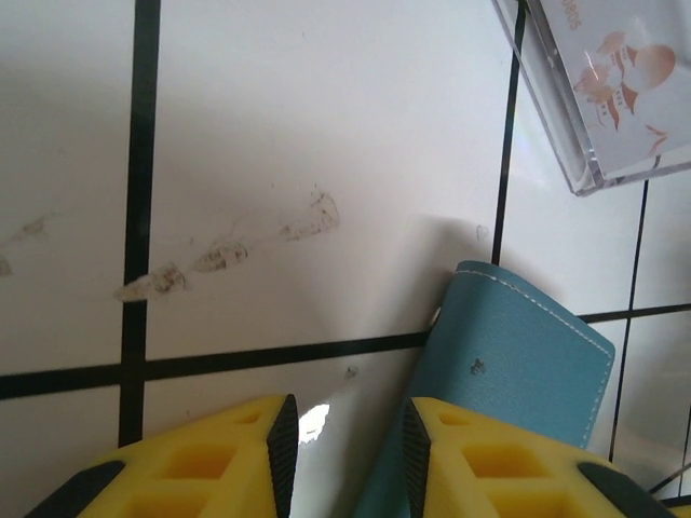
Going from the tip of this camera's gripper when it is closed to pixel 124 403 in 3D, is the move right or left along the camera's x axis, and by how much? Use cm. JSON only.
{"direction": "left", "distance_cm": 4.0}

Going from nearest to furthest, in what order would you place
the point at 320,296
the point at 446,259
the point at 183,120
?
the point at 183,120 → the point at 320,296 → the point at 446,259

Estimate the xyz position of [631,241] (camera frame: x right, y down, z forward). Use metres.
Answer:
(0.123, -0.009, 0.181)

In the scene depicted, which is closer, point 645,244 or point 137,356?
point 137,356

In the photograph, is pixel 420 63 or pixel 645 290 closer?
pixel 420 63

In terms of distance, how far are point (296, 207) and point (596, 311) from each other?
0.14 m

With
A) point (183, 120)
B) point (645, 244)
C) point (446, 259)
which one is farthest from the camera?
point (645, 244)

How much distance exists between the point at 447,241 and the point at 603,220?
8.8 centimetres

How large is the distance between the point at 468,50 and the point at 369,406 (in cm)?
9.7

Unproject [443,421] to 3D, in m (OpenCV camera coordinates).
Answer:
(0.018, 0.029, 0.078)

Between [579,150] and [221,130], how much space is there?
11.8 cm

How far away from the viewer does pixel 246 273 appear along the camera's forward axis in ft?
0.28

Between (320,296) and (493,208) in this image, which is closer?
(320,296)

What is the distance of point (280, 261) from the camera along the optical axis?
0.294ft

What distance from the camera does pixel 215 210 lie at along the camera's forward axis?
0.08 metres

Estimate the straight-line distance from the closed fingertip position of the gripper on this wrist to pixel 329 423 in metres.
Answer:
0.01

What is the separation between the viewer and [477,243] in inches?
4.91

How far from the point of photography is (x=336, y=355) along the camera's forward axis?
101 millimetres

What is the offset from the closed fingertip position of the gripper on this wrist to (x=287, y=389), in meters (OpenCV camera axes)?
(-0.014, -0.006, 0.000)

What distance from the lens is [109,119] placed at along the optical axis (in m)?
0.07

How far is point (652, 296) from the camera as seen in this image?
20.1 centimetres

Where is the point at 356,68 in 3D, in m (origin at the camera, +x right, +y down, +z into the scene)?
(0.003, -0.043, 0.095)

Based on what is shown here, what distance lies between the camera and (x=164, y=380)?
0.260 feet

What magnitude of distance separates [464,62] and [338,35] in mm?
40

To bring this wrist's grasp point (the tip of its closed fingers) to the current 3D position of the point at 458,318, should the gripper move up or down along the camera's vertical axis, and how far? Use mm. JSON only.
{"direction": "up", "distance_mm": 20}

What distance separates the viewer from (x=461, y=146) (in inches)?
4.58

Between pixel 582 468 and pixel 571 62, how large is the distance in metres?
0.11
